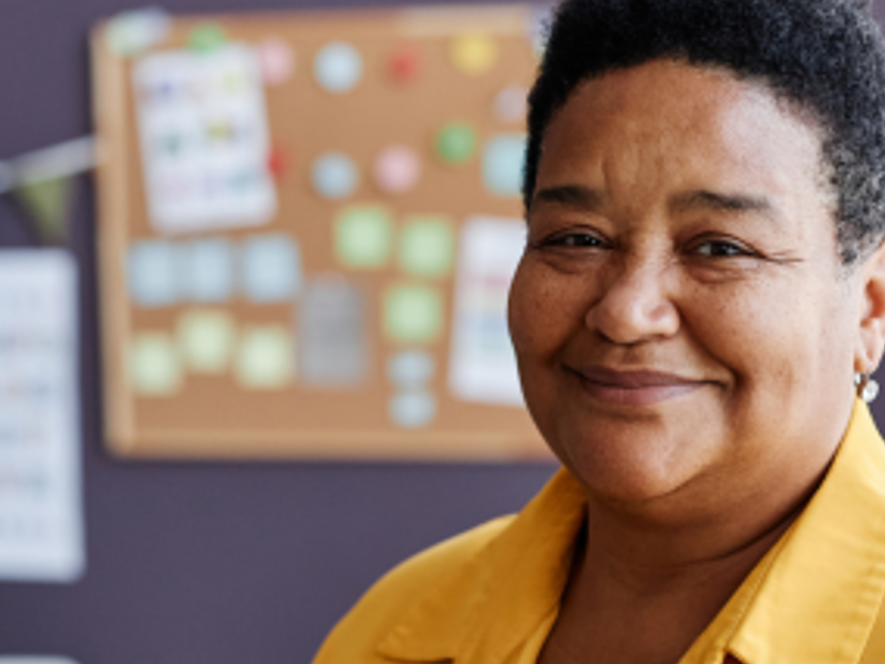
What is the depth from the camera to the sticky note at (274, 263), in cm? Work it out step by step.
Opposite edges: (271, 233), (271, 301)
Actual size across the line of sight: about 13.8 cm
Size in the image = 301 - 233 = 68 px
Focal length: about 1530 px
Distance = focal length * actual size / size in the image = 1530 * 13.8 / 68 = 310.5 cm
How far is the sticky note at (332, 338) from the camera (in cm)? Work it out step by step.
Opposite edges: (332, 277), (332, 387)
Actual size across the line of sight: about 22.3 cm
Size in the image = 387 - 277 = 110 px
Distance = focal length * actual size / size in the image = 1530 * 22.3 / 110 = 310.2 cm
